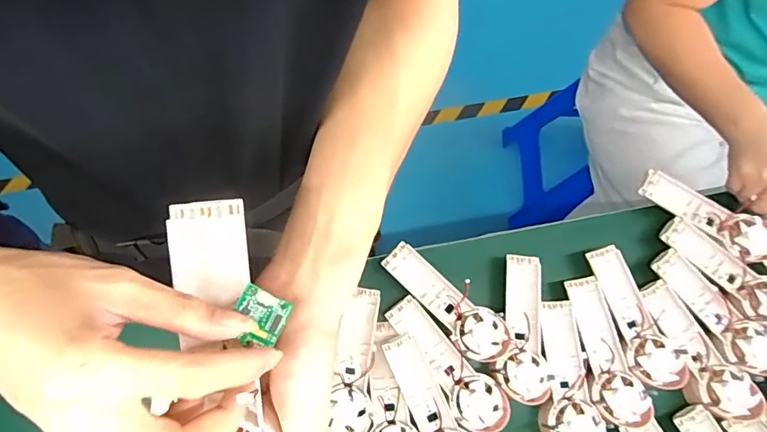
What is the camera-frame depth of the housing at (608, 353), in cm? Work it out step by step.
Edges: (566, 281), (635, 427)
True size parallel to the image plane ≈ 19.2 cm
Apparent size = √((635 - 566)² + (427 - 281)²) = 161 px
Focal length ≈ 480 px
Distance = focal length × true size / apparent size = 480 × 19.2 / 161 = 57.2 cm
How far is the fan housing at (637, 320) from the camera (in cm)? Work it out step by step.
Edges: (591, 251), (675, 390)
True size parallel to the image plane ≈ 19.8 cm
Apparent size = √((675 - 591)² + (390 - 251)²) = 162 px
Distance = focal length × true size / apparent size = 480 × 19.8 / 162 = 58.7 cm
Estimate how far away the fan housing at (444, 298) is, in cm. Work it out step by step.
Edges: (396, 246), (505, 356)
True size parallel to the image plane ≈ 18.7 cm
Apparent size = √((505 - 396)² + (356 - 246)²) = 155 px
Distance = focal length × true size / apparent size = 480 × 18.7 / 155 = 57.9 cm
